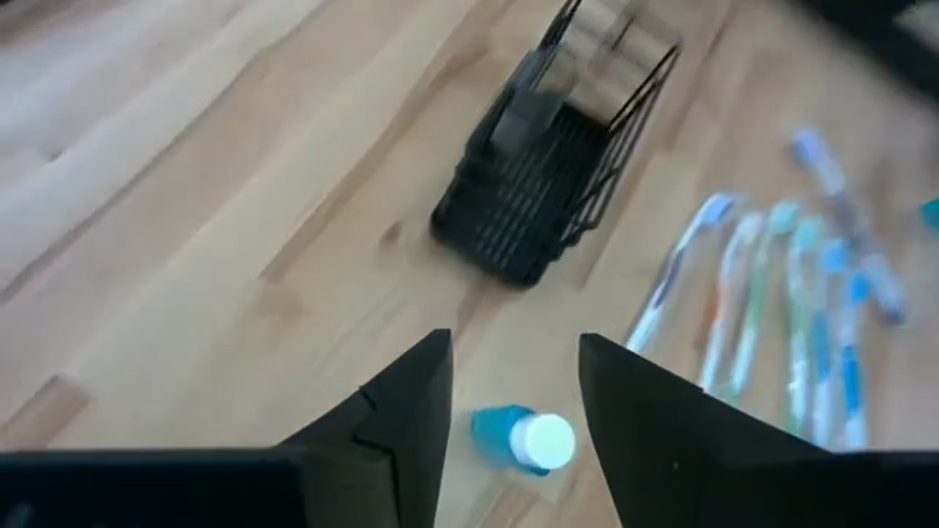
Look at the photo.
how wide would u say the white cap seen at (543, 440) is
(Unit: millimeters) roughly 28 mm
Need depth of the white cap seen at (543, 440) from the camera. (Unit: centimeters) roughly 20.5 cm
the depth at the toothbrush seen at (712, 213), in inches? roughly 14.8 in
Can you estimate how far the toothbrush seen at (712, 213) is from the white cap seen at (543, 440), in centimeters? roughly 26.2 cm
